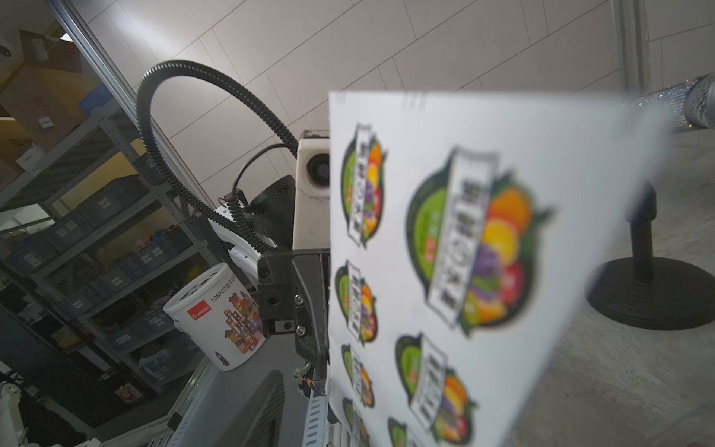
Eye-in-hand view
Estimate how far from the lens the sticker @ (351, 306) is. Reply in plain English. The camera is 9.3cm from the sticker @ (351, 306).
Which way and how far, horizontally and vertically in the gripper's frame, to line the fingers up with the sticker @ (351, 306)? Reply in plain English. The gripper should go 0.1cm to the right and 2.5cm up.
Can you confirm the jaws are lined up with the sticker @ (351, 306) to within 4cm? Yes
